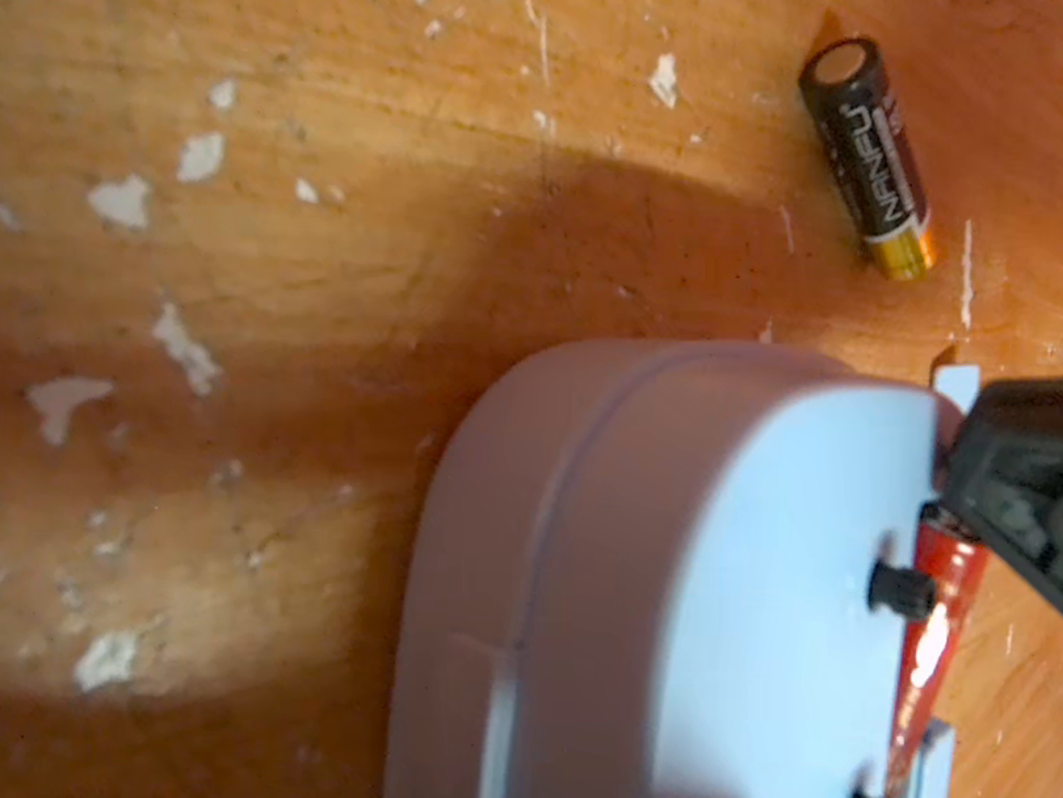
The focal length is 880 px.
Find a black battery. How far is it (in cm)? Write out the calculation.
Pixel: (865, 169)
Endpoints: (832, 43), (906, 280)
Span in the image = √((906 − 832)² + (280 − 43)²) = 248 px
True span ≈ 4.9 cm
Distance from the camera = focal length × true span / span in the image = 880 × 4.9 / 248 = 17.4 cm
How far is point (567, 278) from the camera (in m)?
0.12
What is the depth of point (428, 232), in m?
0.10
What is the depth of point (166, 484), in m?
0.08
